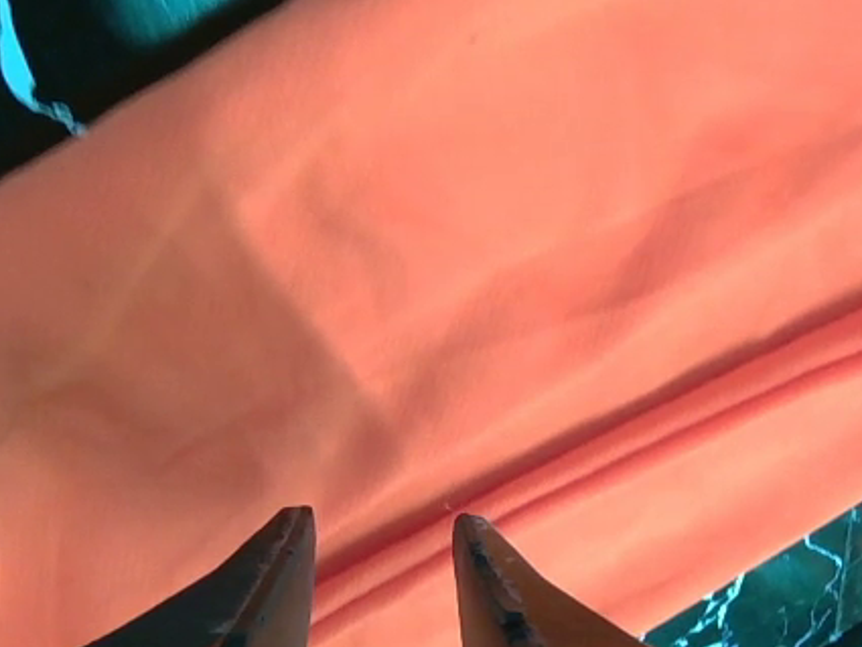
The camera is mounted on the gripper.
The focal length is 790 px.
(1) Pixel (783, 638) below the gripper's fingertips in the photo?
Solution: Yes.
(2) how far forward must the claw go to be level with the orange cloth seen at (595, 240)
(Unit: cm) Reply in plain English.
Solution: Along the tool axis, the orange cloth seen at (595, 240) sits beyond the tool tip by 5.3 cm.
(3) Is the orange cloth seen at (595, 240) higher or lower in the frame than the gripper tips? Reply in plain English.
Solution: The orange cloth seen at (595, 240) is higher in the frame.
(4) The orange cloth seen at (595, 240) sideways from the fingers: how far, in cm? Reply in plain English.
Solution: Measured sideways from the fingers, the position of the orange cloth seen at (595, 240) is 4.3 cm right.
